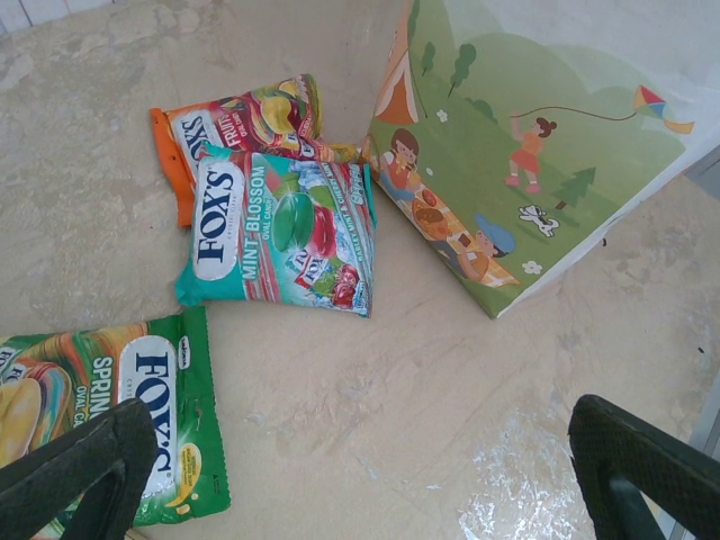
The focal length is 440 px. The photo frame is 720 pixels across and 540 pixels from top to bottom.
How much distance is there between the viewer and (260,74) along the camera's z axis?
46.6 centimetres

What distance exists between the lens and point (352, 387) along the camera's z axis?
326 mm

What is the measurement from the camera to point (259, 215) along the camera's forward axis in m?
0.33

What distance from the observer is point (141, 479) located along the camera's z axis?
8.9 centimetres

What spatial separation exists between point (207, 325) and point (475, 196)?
21.6 cm

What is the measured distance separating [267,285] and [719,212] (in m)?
0.54

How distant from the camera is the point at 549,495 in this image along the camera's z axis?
0.32m

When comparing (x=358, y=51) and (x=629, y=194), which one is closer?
(x=629, y=194)

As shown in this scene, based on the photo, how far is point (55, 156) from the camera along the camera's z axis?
36.8 cm

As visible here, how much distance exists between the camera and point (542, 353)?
37.3 cm

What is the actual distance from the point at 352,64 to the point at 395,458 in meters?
0.42

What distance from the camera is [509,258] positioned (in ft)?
1.05

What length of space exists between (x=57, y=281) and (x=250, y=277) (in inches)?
5.60

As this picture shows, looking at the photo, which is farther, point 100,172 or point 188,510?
point 100,172

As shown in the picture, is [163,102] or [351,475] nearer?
[351,475]

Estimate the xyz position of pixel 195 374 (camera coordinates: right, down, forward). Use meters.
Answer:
(-0.107, 0.071, 0.291)

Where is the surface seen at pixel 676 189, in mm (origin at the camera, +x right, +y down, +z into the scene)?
(384, -93, 518)

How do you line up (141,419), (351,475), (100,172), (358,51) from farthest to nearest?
(358,51) → (100,172) → (351,475) → (141,419)

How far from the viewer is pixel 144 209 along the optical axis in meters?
0.36

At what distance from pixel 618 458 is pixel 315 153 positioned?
33.8cm

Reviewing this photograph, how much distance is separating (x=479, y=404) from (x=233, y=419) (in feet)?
0.61

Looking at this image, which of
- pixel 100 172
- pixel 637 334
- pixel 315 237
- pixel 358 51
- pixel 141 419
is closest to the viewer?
pixel 141 419

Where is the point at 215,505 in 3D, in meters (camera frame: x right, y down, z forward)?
(-0.080, 0.137, 0.250)
